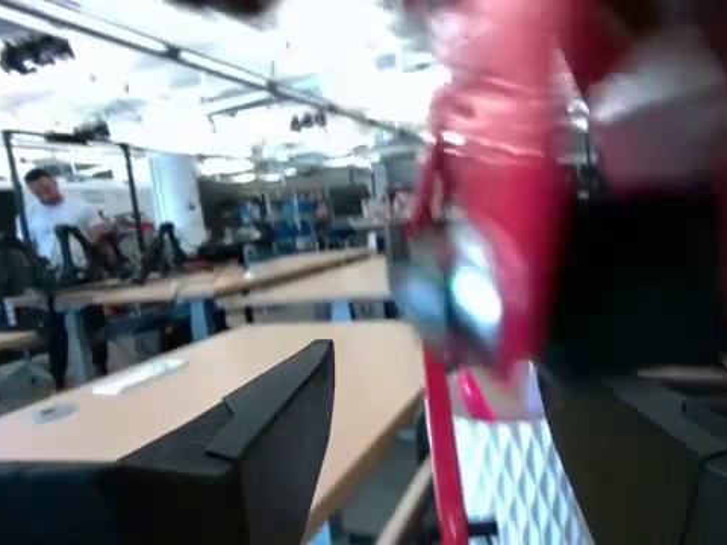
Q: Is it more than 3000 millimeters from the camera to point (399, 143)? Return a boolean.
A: true
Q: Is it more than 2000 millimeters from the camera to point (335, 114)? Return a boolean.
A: true
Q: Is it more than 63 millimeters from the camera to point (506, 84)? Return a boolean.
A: true
